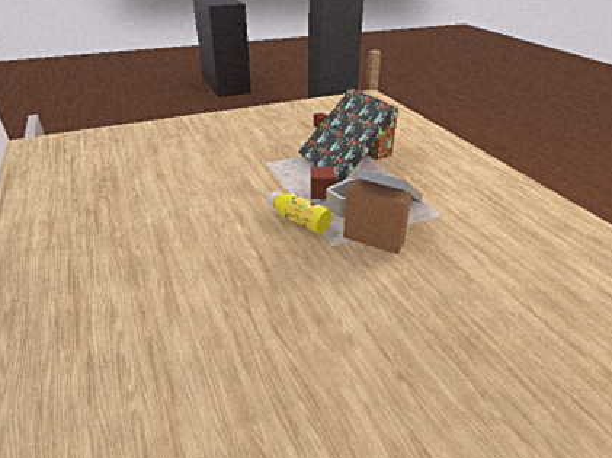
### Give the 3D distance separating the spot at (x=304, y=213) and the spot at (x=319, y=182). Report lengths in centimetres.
Roughly 11.3 cm.

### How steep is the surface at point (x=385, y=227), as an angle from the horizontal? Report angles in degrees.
Roughly 90°.

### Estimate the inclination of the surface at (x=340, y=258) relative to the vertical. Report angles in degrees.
Roughly 90°.

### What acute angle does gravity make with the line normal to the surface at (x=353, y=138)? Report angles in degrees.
Roughly 41°.

